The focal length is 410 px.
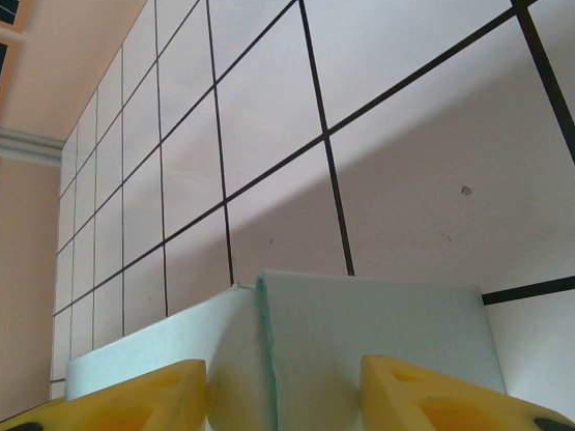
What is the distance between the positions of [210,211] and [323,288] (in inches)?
8.48

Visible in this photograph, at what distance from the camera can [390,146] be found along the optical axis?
7.47 inches

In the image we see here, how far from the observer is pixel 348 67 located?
21.7cm

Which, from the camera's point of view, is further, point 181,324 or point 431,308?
point 431,308

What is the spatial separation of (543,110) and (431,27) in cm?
6.5

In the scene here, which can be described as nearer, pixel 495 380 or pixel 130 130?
pixel 495 380

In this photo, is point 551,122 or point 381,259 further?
point 381,259

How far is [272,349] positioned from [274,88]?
211 mm

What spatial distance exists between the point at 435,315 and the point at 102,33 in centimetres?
58.8

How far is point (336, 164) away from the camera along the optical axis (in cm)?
21.4

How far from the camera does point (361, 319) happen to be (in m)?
0.104

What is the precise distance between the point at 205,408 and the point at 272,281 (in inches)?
1.25

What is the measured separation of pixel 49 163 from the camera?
0.771 metres

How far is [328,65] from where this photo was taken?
228 mm

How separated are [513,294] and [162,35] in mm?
411

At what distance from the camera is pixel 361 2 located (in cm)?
21.6

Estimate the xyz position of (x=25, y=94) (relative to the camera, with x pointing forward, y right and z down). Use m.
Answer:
(0.646, -0.421, -0.194)

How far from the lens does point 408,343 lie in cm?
11.4

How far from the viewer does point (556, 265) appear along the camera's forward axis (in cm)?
13.4

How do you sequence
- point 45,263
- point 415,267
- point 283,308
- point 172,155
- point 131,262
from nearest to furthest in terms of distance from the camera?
point 283,308
point 415,267
point 172,155
point 131,262
point 45,263

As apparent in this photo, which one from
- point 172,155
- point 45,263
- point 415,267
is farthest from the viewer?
point 45,263

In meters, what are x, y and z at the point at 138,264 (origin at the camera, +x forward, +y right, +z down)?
(0.397, -0.147, 0.048)

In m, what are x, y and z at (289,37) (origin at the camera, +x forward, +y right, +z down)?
(0.258, 0.001, -0.111)
